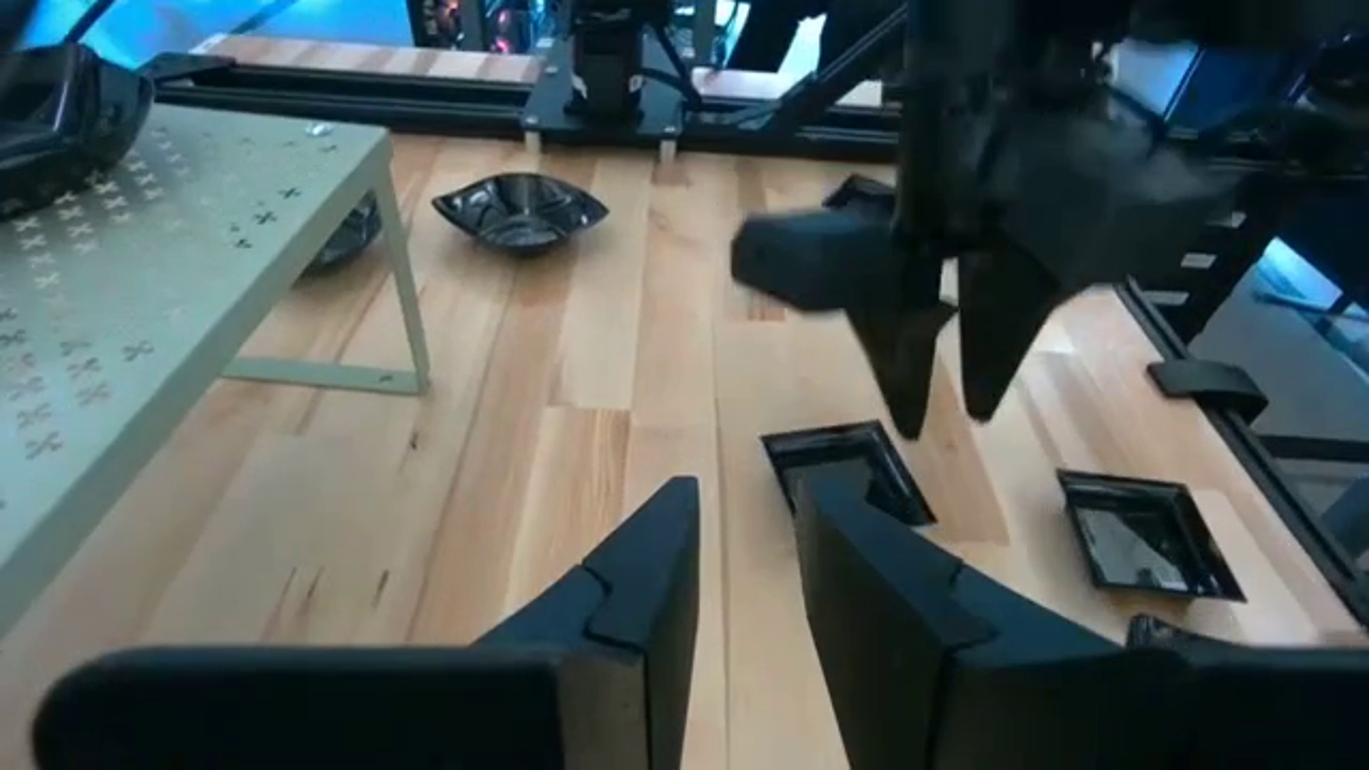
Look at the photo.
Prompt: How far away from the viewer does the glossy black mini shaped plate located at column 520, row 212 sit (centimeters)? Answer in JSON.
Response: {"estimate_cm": 45.2}

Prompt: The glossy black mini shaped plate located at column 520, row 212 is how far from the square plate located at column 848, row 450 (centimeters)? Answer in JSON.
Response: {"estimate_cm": 26.4}

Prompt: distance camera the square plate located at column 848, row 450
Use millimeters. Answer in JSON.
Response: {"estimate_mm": 335}

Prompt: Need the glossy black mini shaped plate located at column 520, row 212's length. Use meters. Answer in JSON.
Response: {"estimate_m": 0.104}

